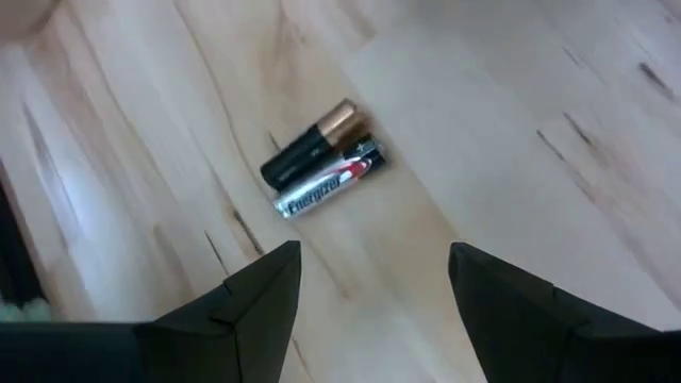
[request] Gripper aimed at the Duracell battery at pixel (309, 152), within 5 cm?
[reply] Yes
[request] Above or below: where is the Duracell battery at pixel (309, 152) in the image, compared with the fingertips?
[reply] Above
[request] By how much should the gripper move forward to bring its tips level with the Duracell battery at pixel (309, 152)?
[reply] 3.8 cm
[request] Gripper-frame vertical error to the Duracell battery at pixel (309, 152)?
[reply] Up: 2.4 cm
